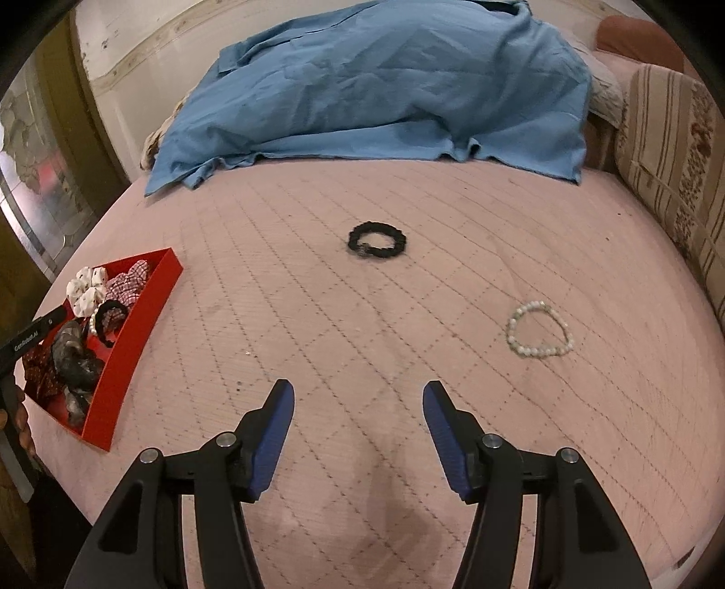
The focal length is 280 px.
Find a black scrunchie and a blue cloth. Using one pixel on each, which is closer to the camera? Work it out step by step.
Black scrunchie: at (368, 228), depth ≈ 28.6 cm
Blue cloth: at (389, 78), depth ≈ 35.2 cm
Comparison: 28.6 < 35.2
Closer: black scrunchie
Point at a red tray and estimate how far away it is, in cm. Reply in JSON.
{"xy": [164, 268], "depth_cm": 26.1}
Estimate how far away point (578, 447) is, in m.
0.129
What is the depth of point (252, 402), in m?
0.185
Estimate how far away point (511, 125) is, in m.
0.377
